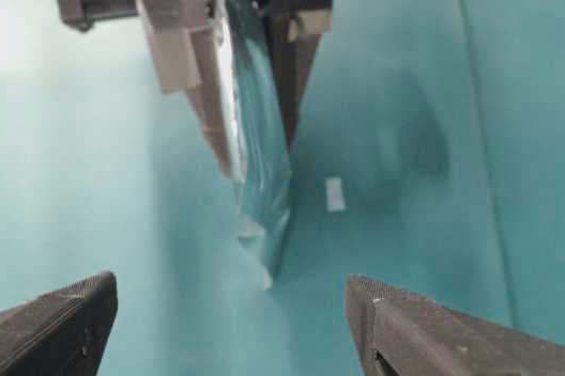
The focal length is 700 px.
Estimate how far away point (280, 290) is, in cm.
37.1
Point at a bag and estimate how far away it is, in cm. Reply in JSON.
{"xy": [259, 172], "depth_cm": 29.9}
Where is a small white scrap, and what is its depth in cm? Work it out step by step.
Position in the image: (336, 194)
Opposite edges: (332, 177), (337, 211)
Apparent size = sqrt((337 - 332)^2 + (211 - 177)^2) = 34 px
True size: about 1.9 cm
Distance = focal length * true size / apparent size = 700 * 1.9 / 34 = 39.1 cm
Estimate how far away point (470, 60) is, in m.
0.399
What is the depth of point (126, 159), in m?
0.387
